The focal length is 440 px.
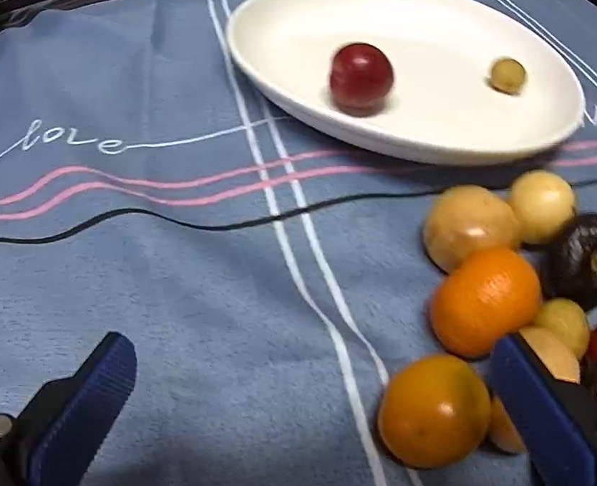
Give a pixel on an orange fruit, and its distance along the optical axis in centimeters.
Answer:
[429, 411], 12.6 centimeters

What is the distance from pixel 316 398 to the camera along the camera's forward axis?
0.498ft

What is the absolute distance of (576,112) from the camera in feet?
0.76

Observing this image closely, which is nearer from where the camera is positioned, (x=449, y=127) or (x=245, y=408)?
(x=245, y=408)

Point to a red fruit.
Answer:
(359, 79)

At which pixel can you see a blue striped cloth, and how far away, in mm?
(96,256), 185 mm

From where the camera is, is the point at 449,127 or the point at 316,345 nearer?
the point at 316,345

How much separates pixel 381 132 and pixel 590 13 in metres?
0.47

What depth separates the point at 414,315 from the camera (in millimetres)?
179

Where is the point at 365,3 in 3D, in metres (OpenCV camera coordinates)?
(0.059, -0.210, 0.345)

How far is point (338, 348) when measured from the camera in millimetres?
160

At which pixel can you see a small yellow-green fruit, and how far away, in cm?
(507, 73), 27.3 cm

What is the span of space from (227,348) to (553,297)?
0.478 feet

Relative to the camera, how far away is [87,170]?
20.9cm

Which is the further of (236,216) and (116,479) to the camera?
(236,216)

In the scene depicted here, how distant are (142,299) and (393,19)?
0.31m

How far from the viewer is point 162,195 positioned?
0.21 m

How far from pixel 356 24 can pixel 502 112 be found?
14.6 centimetres

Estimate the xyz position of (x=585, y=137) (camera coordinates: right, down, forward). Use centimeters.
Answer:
(20.8, -7.3, 26.2)

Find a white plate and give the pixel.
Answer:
(454, 141)

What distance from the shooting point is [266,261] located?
0.19m

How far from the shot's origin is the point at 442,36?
33.3 centimetres
